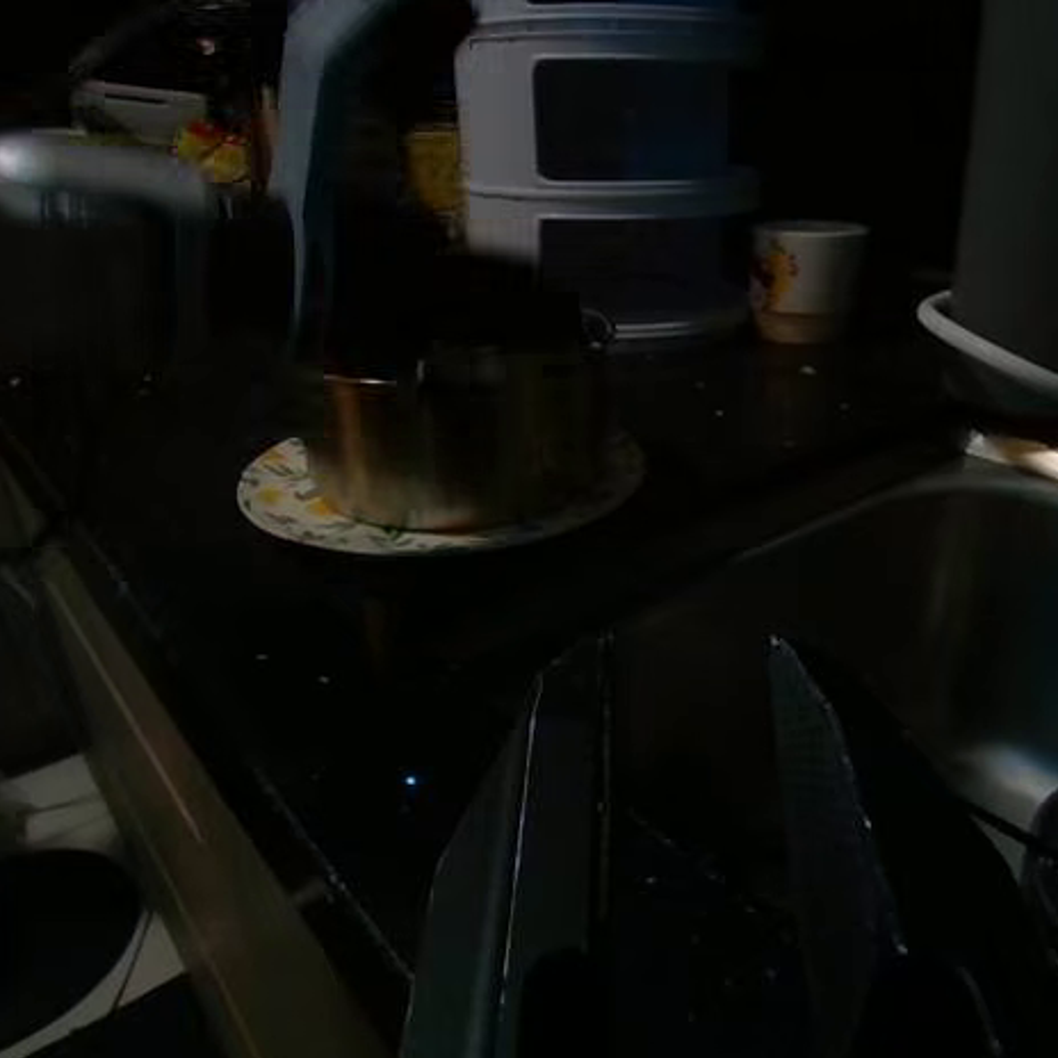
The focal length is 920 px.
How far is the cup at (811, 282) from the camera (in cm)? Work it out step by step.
Real size ≈ 7.7 cm
Opposite edges: (751, 282), (853, 282)
Apparent size = 853 - 751 = 102 px
Depth = focal length × real size / apparent size = 920 × 7.7 / 102 = 69.5 cm
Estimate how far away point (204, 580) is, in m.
0.373
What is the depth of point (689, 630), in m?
0.439
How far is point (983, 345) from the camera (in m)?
0.516
